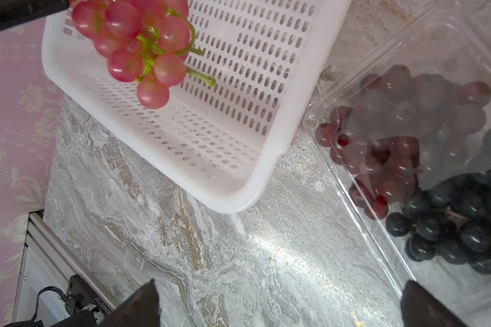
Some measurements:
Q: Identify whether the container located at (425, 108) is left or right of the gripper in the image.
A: right
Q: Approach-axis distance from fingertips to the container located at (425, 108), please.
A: 9.9 centimetres
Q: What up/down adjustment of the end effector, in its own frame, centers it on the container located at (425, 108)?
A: up by 4.0 centimetres
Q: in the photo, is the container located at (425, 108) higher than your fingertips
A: yes
